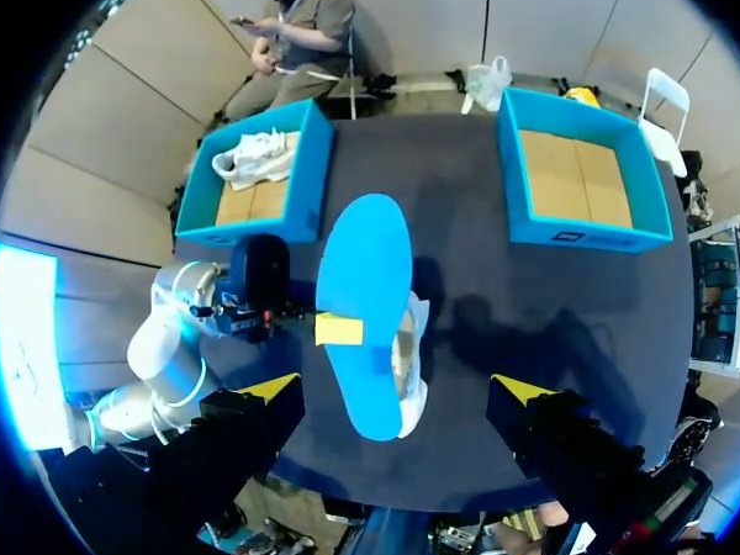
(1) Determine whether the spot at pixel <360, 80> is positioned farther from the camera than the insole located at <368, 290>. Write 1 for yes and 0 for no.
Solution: 1
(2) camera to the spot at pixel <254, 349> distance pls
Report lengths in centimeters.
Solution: 58.4
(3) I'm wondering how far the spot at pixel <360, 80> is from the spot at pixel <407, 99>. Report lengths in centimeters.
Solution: 35.7
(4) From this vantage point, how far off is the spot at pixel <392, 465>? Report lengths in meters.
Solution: 0.466
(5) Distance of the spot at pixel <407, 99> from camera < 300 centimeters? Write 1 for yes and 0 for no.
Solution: 1
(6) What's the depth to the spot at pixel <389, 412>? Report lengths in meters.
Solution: 0.243
